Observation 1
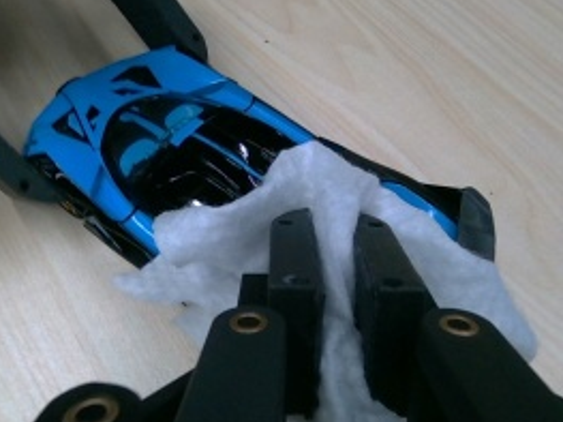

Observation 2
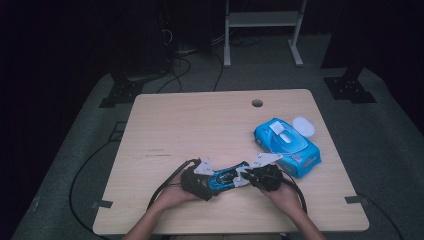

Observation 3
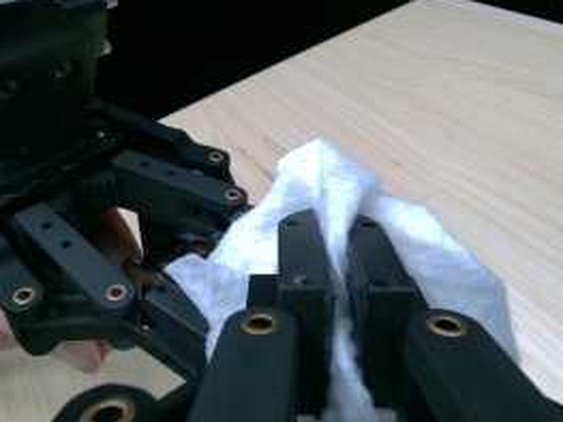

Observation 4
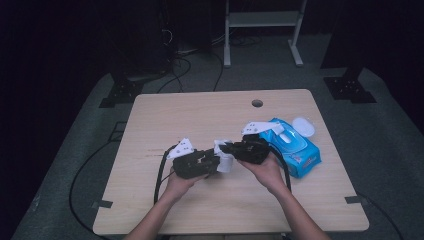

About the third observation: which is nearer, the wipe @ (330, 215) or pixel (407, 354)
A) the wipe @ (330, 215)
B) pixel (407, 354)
B
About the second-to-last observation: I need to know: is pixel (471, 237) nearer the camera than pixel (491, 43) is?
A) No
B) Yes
B
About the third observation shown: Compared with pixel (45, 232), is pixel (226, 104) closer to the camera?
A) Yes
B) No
B
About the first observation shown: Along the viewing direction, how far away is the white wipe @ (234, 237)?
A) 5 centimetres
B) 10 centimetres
B
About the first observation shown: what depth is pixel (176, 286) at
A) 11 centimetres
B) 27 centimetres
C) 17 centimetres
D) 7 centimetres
A
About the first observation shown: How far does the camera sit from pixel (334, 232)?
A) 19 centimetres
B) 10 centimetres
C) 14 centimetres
B
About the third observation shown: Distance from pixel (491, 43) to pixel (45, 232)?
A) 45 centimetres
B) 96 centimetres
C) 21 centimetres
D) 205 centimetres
A
